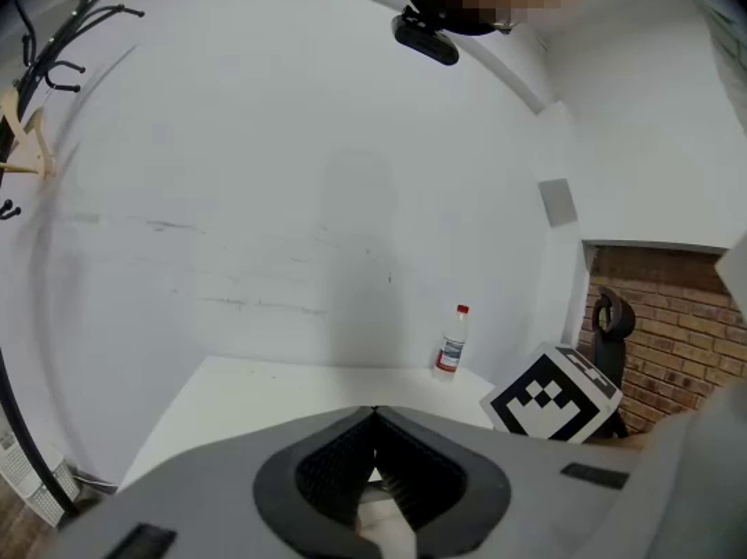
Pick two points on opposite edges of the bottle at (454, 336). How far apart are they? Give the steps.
Physical size ≈ 21.7 cm
Edges: (444, 376), (463, 305)
Apparent size = √((463 − 444)² + (376 − 305)²) = 73 px
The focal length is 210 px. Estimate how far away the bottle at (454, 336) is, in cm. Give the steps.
Distance from the camera = focal length × physical size / apparent size = 210 × 21.7 / 73 = 62.4 cm
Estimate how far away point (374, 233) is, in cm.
54.5
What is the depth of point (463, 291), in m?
0.687
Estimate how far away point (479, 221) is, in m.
0.677
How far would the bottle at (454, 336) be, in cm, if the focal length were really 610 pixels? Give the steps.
Distance from the camera = focal length × physical size / apparent size = 610 × 21.7 / 73 = 181.3 cm
